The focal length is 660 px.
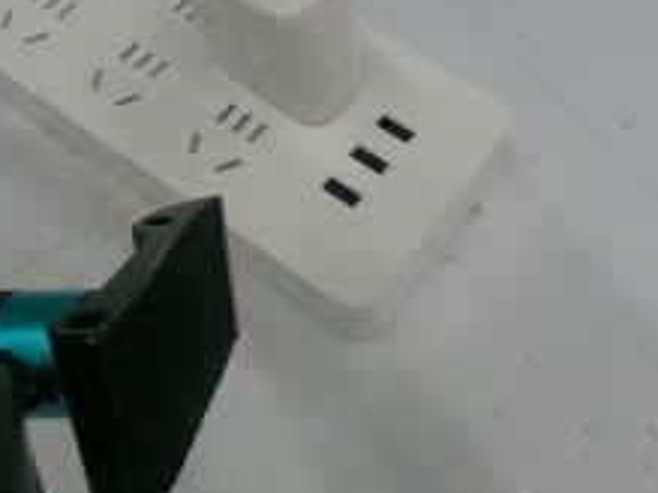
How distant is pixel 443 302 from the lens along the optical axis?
21.3 cm

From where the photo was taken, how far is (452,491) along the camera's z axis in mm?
188

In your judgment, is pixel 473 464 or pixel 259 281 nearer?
pixel 473 464

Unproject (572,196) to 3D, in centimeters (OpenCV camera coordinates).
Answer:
(8.7, -1.8, 22.5)

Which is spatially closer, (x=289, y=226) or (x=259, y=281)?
(x=289, y=226)

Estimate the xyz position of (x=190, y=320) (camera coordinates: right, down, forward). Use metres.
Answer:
(-0.020, 0.011, 0.099)

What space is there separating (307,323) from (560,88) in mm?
132

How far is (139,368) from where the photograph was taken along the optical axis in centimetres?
8.3

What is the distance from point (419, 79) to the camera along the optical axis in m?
0.214

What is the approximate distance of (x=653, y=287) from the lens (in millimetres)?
209

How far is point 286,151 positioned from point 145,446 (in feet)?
0.441

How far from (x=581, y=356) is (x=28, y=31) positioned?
21.2 centimetres

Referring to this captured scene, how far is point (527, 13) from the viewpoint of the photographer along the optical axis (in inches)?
10.27

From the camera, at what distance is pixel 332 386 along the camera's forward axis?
8.03 inches

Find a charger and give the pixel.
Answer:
(259, 13)

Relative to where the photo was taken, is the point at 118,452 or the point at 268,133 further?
the point at 268,133

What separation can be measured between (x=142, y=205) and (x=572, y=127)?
0.157 m

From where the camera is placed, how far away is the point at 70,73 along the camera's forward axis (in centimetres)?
22.4
